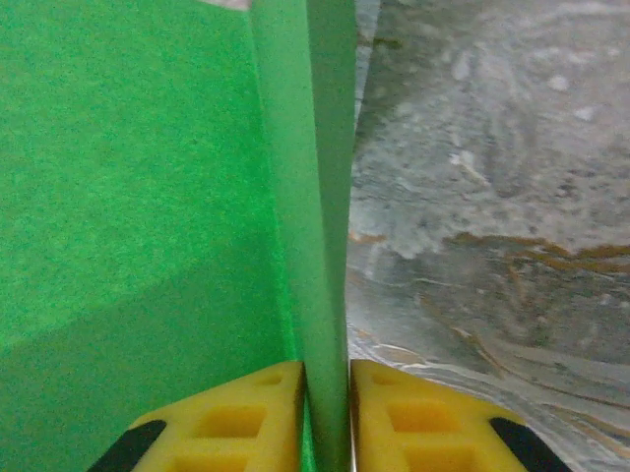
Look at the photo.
> distance from the point at column 128, row 196 to pixel column 584, row 422 (millimeters)?
roughly 118 mm
> distance camera the point at column 128, row 196
In millimeters, please.
roughly 98 mm
> Which of pixel column 364, row 452 and pixel column 435, row 326 is the camera farther from?
pixel column 435, row 326
> What's the z-distance of pixel column 568, row 167 from the camera (millimeters)?
roughly 70 mm
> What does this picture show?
A gripper's two fingers are at the edge of an upright green wall or panel, with a green surface on the left and a shiny grey, brown-streaked surface on the right.
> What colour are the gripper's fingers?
Yellow, with black parts
